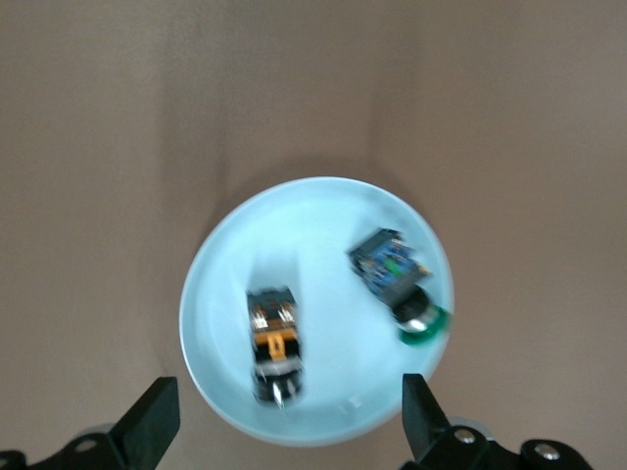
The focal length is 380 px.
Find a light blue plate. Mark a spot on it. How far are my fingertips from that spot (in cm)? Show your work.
Where the fingertips would meet: at (292, 382), depth ~ 16.4 cm
Light blue plate: at (288, 237), depth ~ 25.2 cm
Forward = object depth - fingertip depth = 25.2 - 16.4 = 8.8 cm
Right of the fingertips ~ -0.8 cm
Down from the fingertips ~ -6.3 cm
Distance = sqrt(forward**2 + right**2 + down**2) = sqrt(8.8**2 + (-0.8)**2 + (-6.3)**2) = 10.9 cm
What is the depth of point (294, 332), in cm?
23.5
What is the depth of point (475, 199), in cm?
28.5
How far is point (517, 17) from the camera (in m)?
0.269
